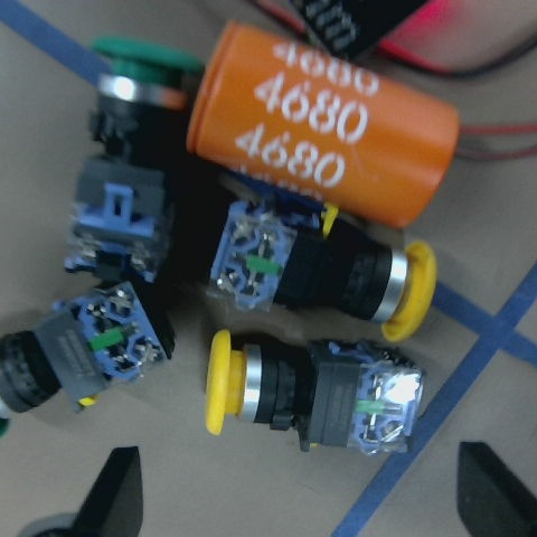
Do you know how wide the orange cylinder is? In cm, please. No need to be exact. 4 centimeters
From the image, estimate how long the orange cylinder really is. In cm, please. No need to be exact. 8 centimeters
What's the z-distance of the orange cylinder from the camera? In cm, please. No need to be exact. 15 centimeters
